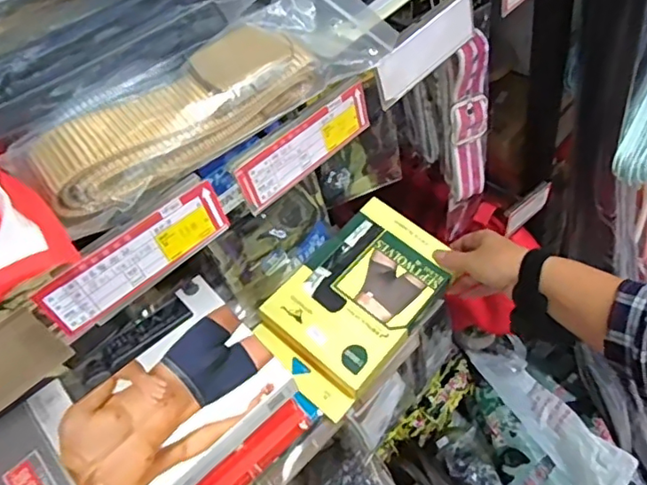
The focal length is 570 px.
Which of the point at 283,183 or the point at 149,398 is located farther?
the point at 149,398

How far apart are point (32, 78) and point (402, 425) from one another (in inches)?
34.14

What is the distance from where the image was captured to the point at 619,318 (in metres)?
0.428

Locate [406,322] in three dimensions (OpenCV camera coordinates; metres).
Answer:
(0.086, 0.079, 0.579)

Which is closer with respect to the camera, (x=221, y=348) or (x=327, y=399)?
(x=221, y=348)

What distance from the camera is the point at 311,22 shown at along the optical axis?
0.362 meters

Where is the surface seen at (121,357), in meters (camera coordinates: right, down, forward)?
(-0.163, 0.092, 0.520)

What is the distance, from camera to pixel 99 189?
0.987 feet

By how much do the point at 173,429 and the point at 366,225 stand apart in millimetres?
278

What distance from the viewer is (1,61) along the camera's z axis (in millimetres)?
310

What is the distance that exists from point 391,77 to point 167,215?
16.5 centimetres

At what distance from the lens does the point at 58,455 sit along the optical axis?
478 millimetres

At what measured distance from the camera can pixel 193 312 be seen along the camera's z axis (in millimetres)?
533

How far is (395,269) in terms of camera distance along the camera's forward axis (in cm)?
60.6

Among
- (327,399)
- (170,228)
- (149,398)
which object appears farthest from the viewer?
(327,399)

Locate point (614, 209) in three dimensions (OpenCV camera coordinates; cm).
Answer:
(35.9, -3.9, 65.1)

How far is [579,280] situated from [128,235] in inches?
14.48

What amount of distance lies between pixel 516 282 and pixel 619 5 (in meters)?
0.292

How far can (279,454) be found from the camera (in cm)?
56.7

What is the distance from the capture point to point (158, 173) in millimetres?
312

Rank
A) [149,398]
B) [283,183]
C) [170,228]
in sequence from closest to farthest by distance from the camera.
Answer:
[170,228] → [283,183] → [149,398]

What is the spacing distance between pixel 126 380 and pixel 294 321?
156mm

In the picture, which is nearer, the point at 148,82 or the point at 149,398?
the point at 148,82
